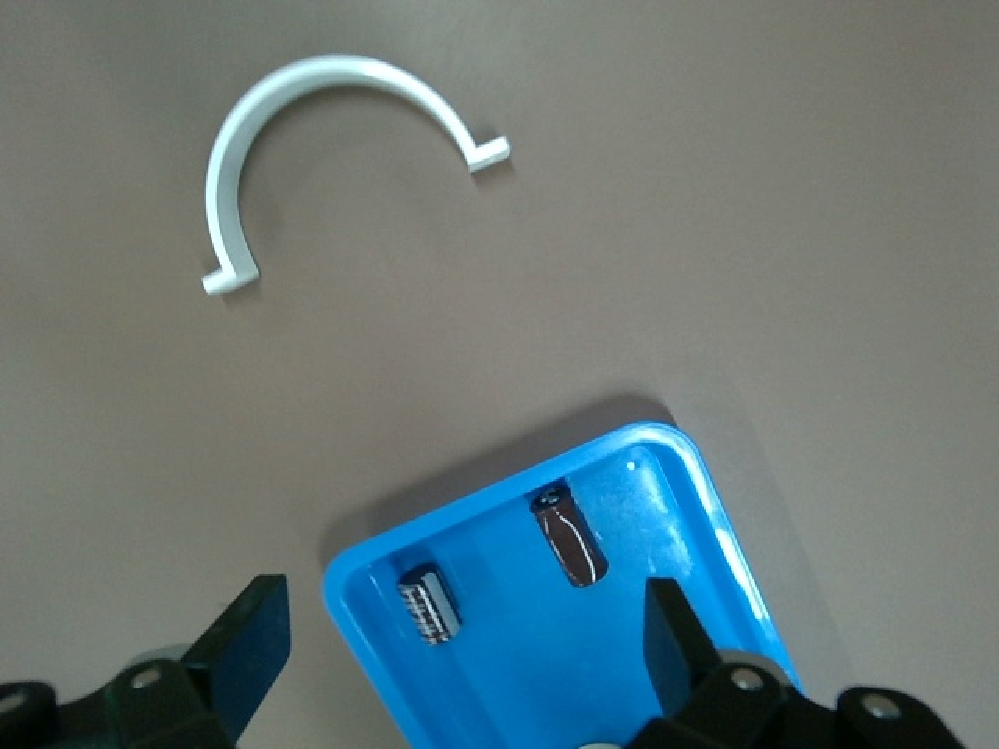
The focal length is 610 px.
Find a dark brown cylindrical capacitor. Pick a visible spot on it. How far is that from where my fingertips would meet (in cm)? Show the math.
Where the fingertips would meet: pixel (466, 609), depth ≈ 16.4 cm
Dark brown cylindrical capacitor: pixel (559, 518), depth ≈ 38.4 cm
Forward = object depth − fingertip depth = 38.4 − 16.4 = 22.0 cm
Right of the fingertips ≈ 4.5 cm
Down from the fingertips ≈ 2.5 cm
Straight-line distance = √(forward² + right² + down²) = √(22.0² + 4.5² + 2.5²) = 22.6 cm
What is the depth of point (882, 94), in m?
0.353
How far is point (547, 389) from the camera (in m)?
0.396
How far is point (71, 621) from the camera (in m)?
0.441
